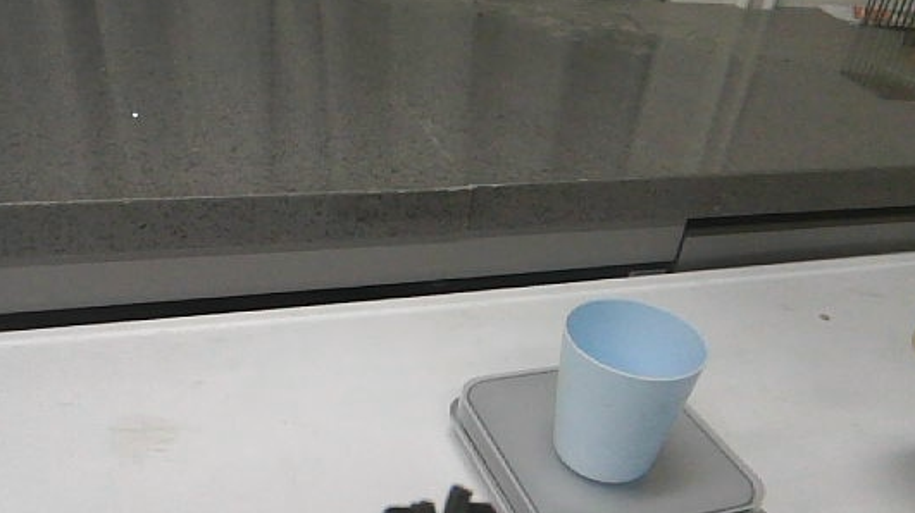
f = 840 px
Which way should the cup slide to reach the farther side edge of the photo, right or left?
left
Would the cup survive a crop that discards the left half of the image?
yes
